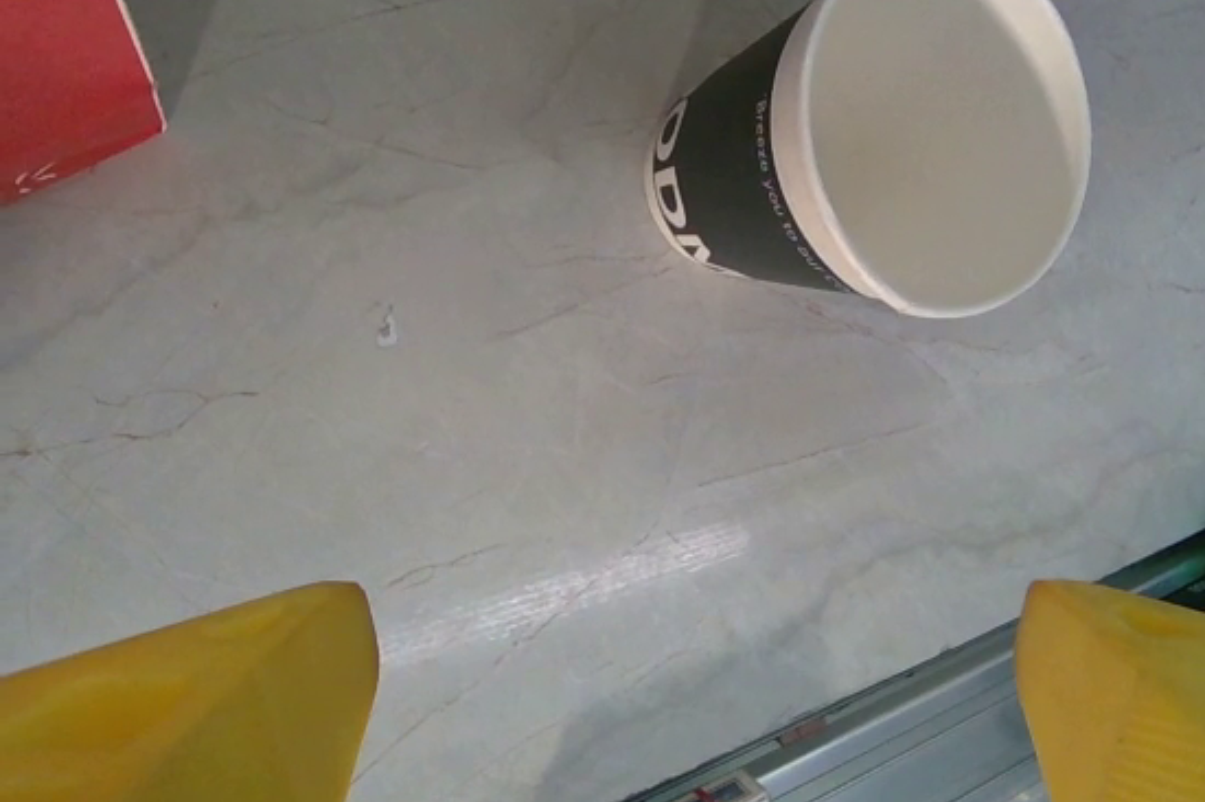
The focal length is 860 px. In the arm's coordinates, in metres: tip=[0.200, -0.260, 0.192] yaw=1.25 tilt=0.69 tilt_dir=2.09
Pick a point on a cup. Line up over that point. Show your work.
Cup: at (829, 180)
Going straight down, the gripper lands at: (397, 450)
Gap right in the image ≈ 0.068 m
Gap up in the image ≈ 0.065 m
Image right, in the arm's axes = (cos(yaw), sin(yaw)) = (cos(1.25), sin(1.25)) = (0.315, 0.949)
Image up, in the arm's axes = (-sin(yaw), cos(yaw)) = (-0.949, 0.315)
Move = gap right × image right + gap up × image up = 0.068 × (0.315, 0.949) + 0.065 × (-0.949, 0.315) = (-0.040, 0.085) m
Target = tip + move = (0.200, -0.260) + (-0.040, 0.085) = (0.160, -0.175) m
Distance to move = √((-0.040)² + 0.085²) = 0.094 m
Already lined up (within 0.02 m)? 0.094 ≥ 0.02, so no
